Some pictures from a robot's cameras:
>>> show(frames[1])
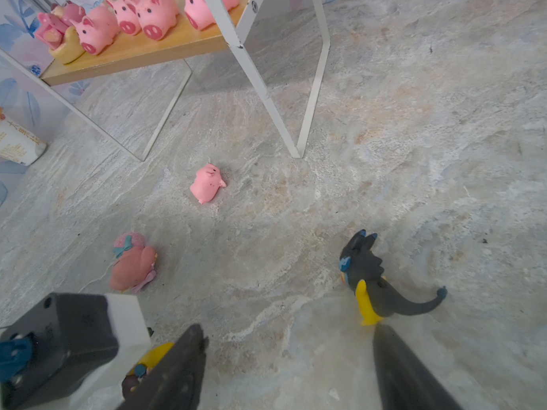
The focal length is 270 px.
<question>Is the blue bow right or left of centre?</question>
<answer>Left.</answer>
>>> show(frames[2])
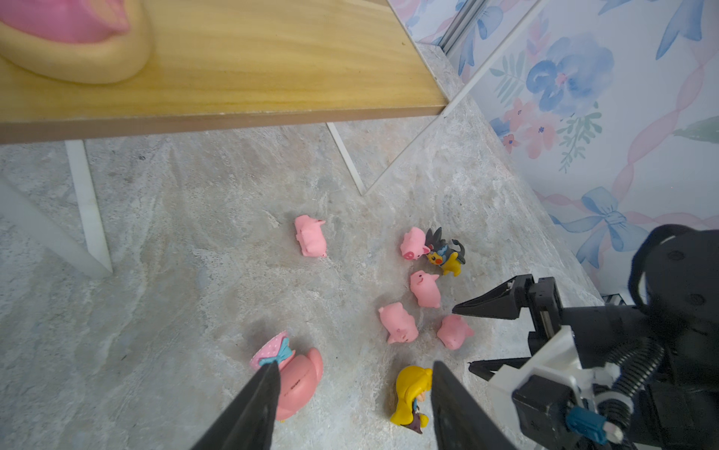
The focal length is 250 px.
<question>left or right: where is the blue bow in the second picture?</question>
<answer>Right.</answer>
